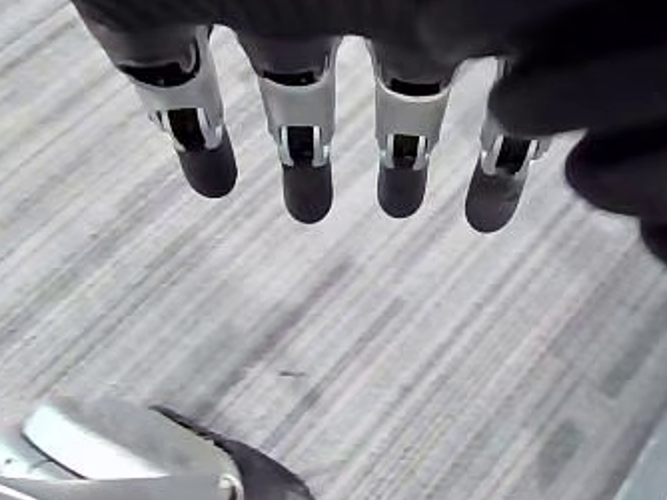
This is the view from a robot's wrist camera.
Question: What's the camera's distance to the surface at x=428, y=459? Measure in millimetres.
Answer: 551 millimetres

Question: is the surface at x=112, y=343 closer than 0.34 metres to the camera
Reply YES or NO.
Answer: NO

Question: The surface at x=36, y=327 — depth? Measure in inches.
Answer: 23.9 inches

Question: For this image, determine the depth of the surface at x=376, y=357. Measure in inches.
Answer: 23.2 inches

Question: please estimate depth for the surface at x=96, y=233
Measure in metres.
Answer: 0.639 metres

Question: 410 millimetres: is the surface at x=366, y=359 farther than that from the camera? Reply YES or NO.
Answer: YES

